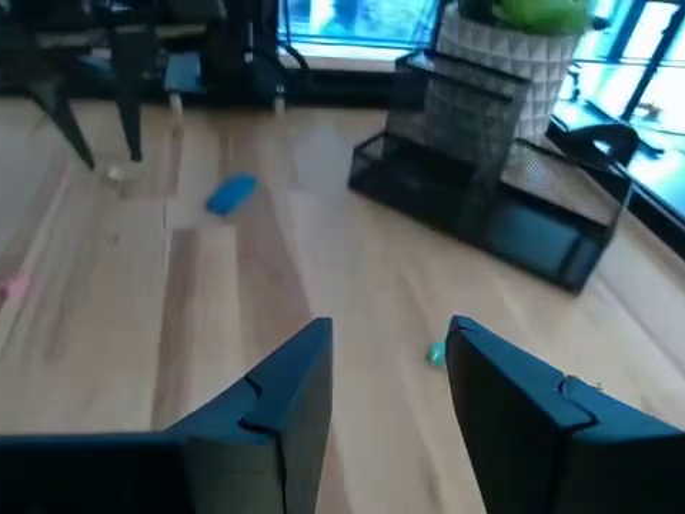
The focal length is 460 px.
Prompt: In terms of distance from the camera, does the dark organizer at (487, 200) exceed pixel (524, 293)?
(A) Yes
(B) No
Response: A

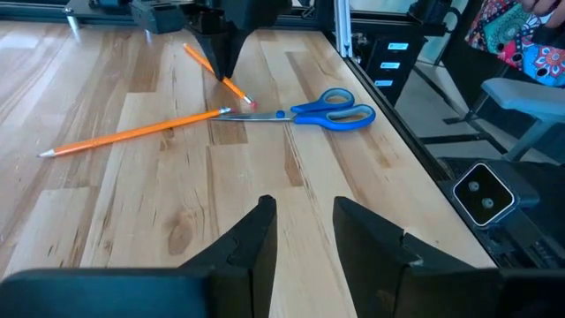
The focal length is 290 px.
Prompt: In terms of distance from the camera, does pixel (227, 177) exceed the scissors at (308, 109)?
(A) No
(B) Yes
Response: A

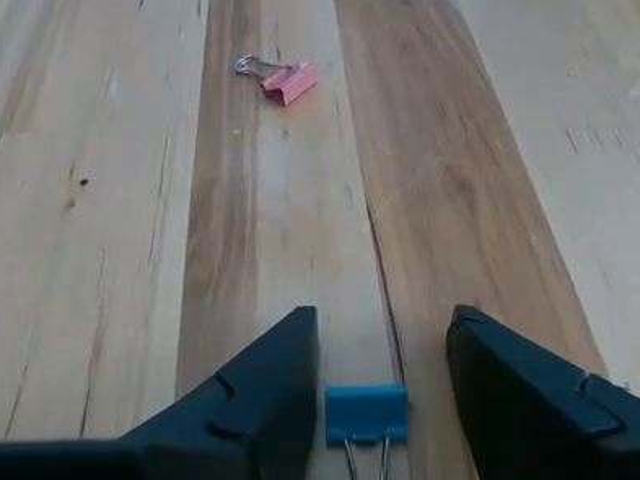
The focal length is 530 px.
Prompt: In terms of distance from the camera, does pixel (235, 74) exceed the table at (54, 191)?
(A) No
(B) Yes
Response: B

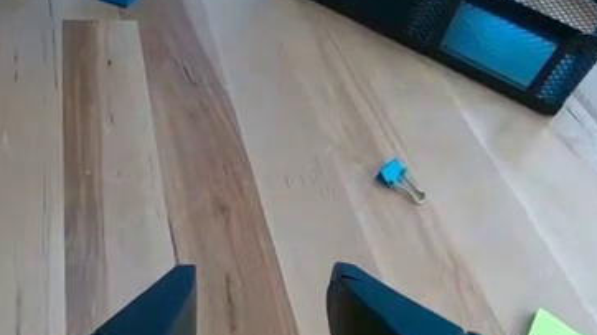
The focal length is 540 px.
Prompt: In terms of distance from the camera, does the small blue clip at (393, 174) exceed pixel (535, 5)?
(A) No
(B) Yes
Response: A

